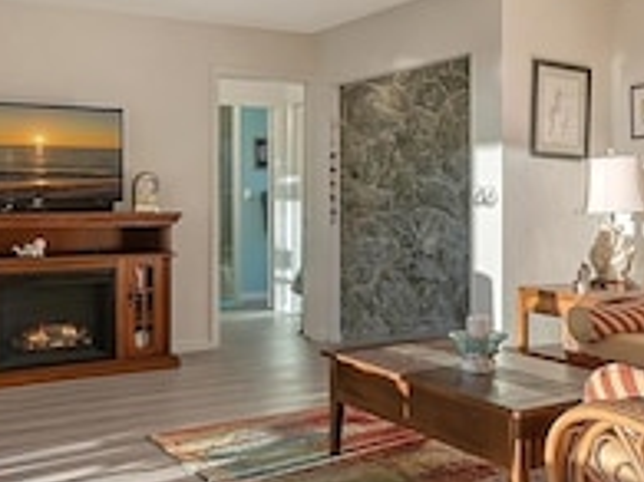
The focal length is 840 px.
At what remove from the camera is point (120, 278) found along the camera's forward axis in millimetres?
5548

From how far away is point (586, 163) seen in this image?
197 inches

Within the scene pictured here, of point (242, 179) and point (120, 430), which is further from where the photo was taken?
point (242, 179)

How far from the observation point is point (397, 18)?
5.54 meters

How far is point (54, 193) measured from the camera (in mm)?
5648

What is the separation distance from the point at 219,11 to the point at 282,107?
1907 millimetres

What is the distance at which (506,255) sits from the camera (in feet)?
15.6

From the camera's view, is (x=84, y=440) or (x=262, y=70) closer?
(x=84, y=440)

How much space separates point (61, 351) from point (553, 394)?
377 centimetres

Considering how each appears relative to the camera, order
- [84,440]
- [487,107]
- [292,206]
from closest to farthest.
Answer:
1. [84,440]
2. [487,107]
3. [292,206]

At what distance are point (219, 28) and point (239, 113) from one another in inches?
88.9

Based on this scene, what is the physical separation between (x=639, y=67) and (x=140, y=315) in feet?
11.6

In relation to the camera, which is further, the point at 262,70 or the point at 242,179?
the point at 242,179

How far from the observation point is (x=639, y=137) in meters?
4.90

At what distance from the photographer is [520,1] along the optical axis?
4.68m

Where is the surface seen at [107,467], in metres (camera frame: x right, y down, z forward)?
(-0.84, 0.90, 3.53)

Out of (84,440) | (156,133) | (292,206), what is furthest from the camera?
(292,206)

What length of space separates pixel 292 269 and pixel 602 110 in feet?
12.3

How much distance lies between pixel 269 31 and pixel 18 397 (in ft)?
10.3

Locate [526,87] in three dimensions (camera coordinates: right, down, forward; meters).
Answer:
(1.21, -0.90, 4.71)

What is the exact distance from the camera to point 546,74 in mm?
4774

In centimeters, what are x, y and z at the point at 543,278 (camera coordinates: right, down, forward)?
(134, 21, 491)

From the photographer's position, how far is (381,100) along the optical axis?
589 centimetres
